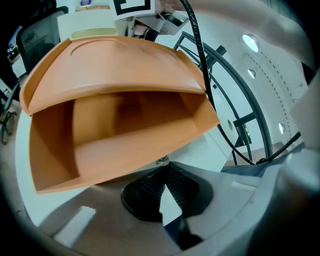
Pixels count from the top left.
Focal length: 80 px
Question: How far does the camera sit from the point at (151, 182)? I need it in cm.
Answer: 7.3 cm.

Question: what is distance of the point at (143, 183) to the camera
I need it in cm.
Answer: 6.3 cm.

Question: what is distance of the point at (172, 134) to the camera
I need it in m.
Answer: 0.145 m.

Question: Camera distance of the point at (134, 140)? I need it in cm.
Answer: 11.4 cm.

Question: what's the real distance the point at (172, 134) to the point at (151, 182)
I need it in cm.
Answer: 9.2 cm.

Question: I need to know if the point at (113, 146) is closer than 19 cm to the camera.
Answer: Yes.

